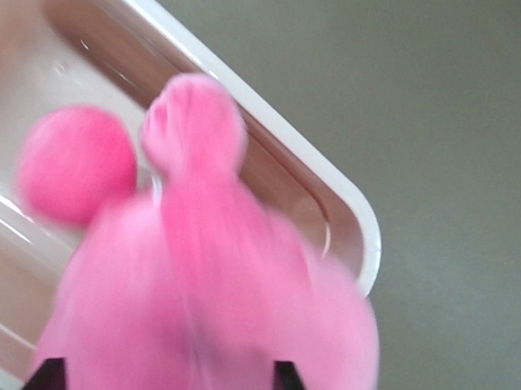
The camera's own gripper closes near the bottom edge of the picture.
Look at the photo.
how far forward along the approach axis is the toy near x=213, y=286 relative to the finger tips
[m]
~0.030 m
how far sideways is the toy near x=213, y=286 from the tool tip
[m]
right: 0.016 m
